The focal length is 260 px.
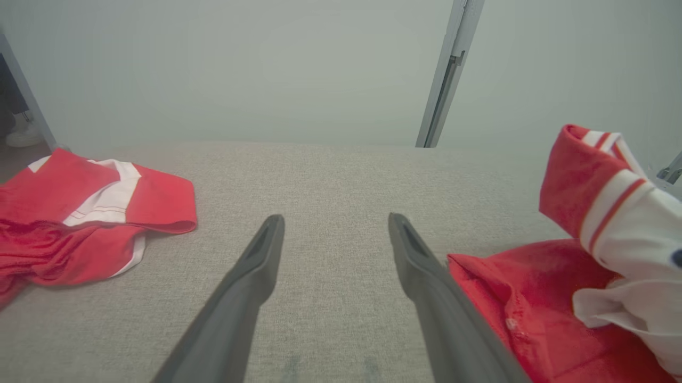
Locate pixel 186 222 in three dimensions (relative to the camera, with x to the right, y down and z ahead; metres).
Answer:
(-0.139, 0.016, 0.235)

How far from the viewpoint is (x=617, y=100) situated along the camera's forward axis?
0.749 m

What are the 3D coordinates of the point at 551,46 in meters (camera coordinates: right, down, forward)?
(0.540, -0.407, 0.645)

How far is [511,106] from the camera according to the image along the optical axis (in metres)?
0.733

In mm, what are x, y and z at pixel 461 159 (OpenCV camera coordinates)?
(194, -73, 421)

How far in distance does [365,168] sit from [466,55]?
51.4cm

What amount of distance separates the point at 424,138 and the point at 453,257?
0.613 metres

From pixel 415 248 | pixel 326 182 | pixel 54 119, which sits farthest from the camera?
pixel 54 119

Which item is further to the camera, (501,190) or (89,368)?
(501,190)

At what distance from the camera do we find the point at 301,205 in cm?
28.0

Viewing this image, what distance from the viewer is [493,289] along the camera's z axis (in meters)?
0.193

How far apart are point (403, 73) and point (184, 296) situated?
2.174 feet

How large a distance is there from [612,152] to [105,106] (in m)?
0.868

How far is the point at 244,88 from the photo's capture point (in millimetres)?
617

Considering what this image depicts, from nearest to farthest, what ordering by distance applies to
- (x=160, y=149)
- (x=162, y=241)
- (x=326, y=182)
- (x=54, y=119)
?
1. (x=162, y=241)
2. (x=326, y=182)
3. (x=160, y=149)
4. (x=54, y=119)

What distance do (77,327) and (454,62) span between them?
2.660 ft

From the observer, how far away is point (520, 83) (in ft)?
2.282

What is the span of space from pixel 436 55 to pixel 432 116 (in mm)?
158

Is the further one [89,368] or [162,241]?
[162,241]

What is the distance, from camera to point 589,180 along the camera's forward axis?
15.4 centimetres

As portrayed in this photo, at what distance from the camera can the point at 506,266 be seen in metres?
0.208

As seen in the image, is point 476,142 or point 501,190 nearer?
point 501,190

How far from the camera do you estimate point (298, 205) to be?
0.281 meters
